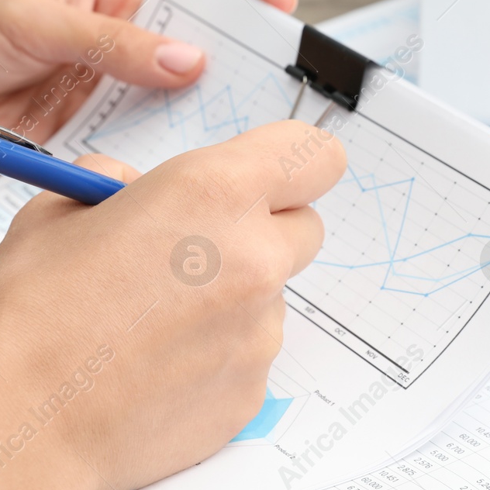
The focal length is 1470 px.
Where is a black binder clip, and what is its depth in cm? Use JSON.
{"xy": [328, 69], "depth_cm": 52.0}
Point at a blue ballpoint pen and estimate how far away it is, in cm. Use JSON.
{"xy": [13, 157], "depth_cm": 43.2}
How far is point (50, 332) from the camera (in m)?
0.417
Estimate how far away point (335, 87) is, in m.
0.517
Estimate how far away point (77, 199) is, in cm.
45.6
